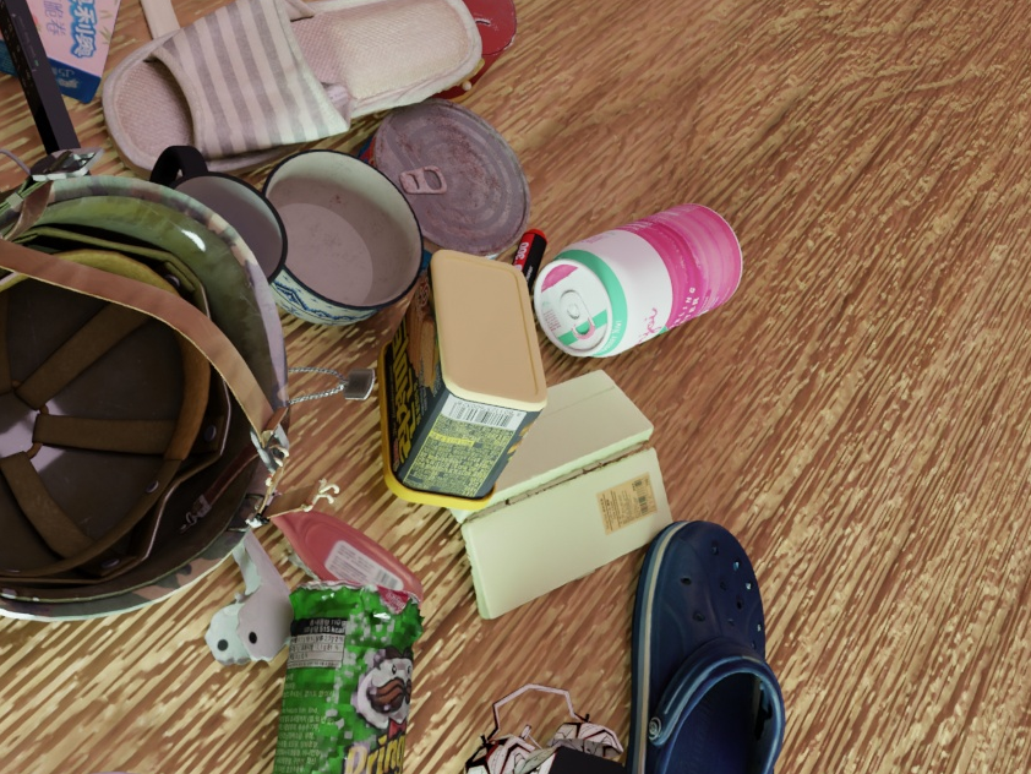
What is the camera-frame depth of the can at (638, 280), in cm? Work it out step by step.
Edges: (538, 322), (739, 241)
Real span parallel to the image plane ≈ 16.7 cm
Apparent span = √((739 − 538)² + (322 − 241)²) = 217 px
Focal length ≈ 1120 px
Distance from the camera = focal length × real span / apparent span = 1120 × 16.7 / 217 = 86.2 cm
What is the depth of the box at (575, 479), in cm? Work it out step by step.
Edges: (455, 519), (652, 424)
Real span parallel to the image plane ≈ 15.1 cm
Apparent span = √((652 − 455)² + (519 − 424)²) = 219 px
Distance from the camera = focal length × real span / apparent span = 1120 × 15.1 / 219 = 77.2 cm
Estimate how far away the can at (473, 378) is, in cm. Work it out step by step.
Edges: (450, 249), (461, 508)
Real span parallel to the image plane ≈ 16.3 cm
Apparent span = √((461 − 450)² + (508 − 249)²) = 259 px
Distance from the camera = focal length × real span / apparent span = 1120 × 16.3 / 259 = 70.5 cm
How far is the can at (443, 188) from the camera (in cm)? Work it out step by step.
Edges: (395, 108), (504, 252)
Real span parallel to the image plane ≈ 13.2 cm
Apparent span = √((504 − 395)² + (252 − 108)²) = 181 px
Distance from the camera = focal length × real span / apparent span = 1120 × 13.2 / 181 = 81.7 cm
